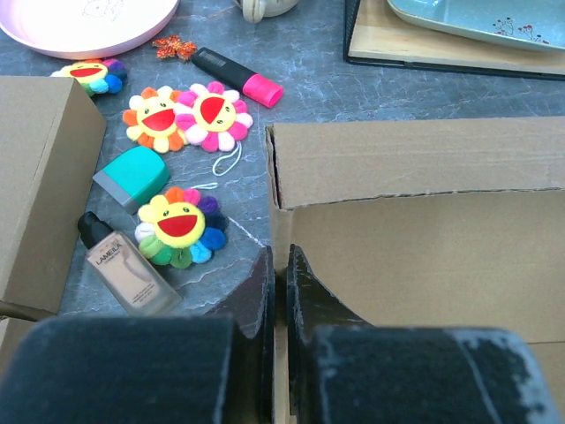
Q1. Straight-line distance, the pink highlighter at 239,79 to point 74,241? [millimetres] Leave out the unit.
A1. 212

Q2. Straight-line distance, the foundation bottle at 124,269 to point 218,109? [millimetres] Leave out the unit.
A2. 164

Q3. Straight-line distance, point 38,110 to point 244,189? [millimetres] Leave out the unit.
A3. 170

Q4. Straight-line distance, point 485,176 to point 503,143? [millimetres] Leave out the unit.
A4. 21

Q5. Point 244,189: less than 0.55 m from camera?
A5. yep

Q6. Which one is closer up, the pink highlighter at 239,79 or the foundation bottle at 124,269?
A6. foundation bottle

